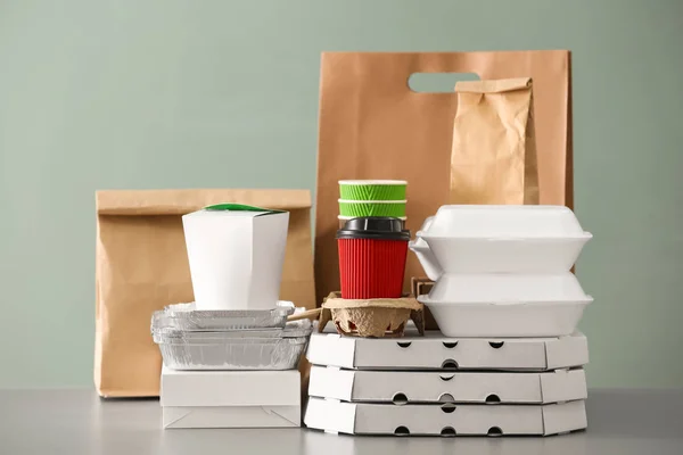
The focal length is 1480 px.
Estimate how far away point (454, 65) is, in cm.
208.9
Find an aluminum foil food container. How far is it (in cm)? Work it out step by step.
Location: (233, 348)
Edge pixels: (159, 349), (305, 347)
Apparent size = √((305 - 159)² + (349 - 347)²) = 146 px
Physical size ≈ 17.4 cm
Depth = focal length × physical size / apparent size = 1480 × 17.4 / 146 = 176.4 cm
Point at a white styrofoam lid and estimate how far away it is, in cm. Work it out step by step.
Location: (504, 223)
Edge pixels: (418, 232), (589, 234)
Apparent size = √((589 - 418)² + (234 - 232)²) = 171 px
Physical size ≈ 20.0 cm
Depth = focal length × physical size / apparent size = 1480 × 20.0 / 171 = 173.1 cm
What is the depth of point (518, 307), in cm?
171.9
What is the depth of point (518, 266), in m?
1.725
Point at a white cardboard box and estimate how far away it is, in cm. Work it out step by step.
Location: (443, 418)
Edge pixels: (304, 418), (586, 422)
Apparent size = √((586 - 304)² + (422 - 418)²) = 282 px
Physical size ≈ 32.7 cm
Depth = focal length × physical size / apparent size = 1480 × 32.7 / 282 = 171.6 cm
